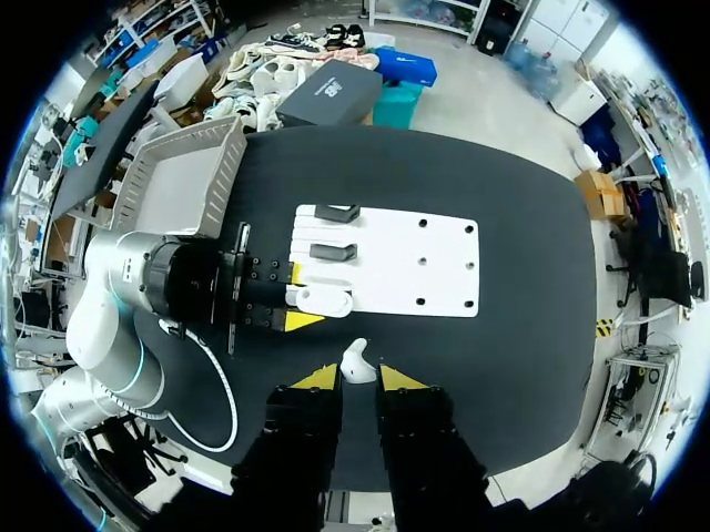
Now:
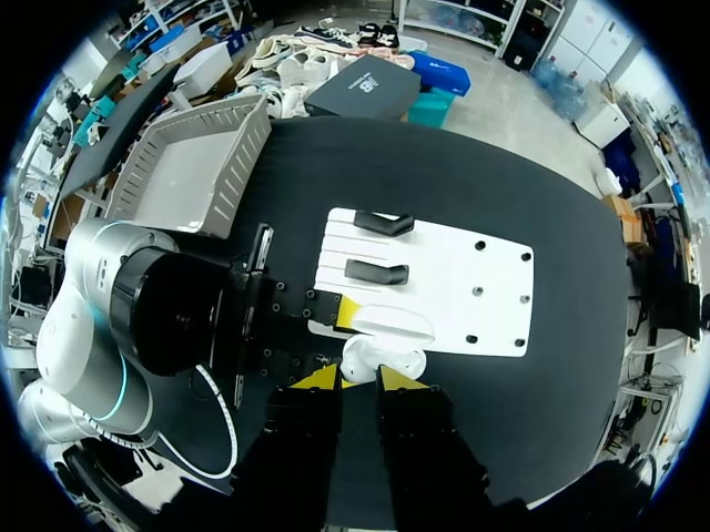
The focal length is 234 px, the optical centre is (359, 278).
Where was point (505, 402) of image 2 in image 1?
[463, 359]
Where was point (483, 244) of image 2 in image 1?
[425, 221]
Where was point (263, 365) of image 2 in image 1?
[247, 315]
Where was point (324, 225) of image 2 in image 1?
[293, 219]
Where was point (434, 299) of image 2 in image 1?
[383, 270]
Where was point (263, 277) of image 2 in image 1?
[245, 257]
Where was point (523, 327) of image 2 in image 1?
[470, 290]
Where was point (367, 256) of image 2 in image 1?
[327, 240]
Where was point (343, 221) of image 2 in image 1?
[307, 214]
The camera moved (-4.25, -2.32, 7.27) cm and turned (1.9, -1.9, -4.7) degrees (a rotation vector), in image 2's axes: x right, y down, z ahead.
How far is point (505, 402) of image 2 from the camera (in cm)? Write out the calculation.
In image 1: (463, 359)
Lens distortion: too large to triangulate
Depth by eye ≈ 25.5 cm
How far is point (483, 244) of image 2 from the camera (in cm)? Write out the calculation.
In image 1: (425, 221)
Lens distortion: too large to triangulate
Depth by eye ≈ 27.1 cm
